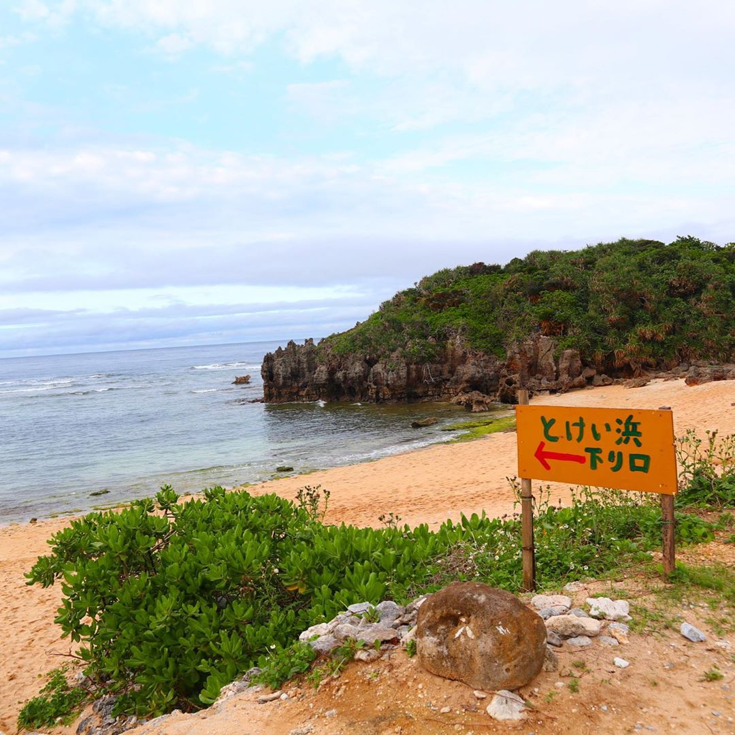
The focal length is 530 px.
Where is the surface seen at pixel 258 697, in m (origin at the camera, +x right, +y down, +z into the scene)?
(-0.76, 2.32, 3.71)

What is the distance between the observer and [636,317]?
33.7m

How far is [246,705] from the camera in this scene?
365 cm

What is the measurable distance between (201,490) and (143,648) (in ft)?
45.6

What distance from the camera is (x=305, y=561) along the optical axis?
497 centimetres

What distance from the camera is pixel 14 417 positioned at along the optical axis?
41.1 m

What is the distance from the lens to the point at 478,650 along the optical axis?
337 cm

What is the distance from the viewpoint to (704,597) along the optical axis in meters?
4.29

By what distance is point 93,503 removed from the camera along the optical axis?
1761cm

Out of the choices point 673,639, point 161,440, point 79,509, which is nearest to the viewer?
point 673,639

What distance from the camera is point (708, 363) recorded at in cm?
2977

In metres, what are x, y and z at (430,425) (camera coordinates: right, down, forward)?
(3.27, 2.98, 27.41)

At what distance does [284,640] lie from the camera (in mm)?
4539

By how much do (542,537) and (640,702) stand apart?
2.70 meters

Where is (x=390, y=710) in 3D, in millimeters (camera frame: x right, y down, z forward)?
(142, 2137, 3287)

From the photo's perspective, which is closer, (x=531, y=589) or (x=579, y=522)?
(x=531, y=589)

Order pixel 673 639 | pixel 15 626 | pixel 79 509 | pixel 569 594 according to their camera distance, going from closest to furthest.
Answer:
pixel 673 639
pixel 569 594
pixel 15 626
pixel 79 509

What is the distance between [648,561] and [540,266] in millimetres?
41860

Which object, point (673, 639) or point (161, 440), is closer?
point (673, 639)

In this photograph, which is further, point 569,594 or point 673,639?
point 569,594

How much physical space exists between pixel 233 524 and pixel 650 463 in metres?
4.26

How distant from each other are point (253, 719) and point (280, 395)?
122 feet

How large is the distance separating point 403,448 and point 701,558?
17881 millimetres
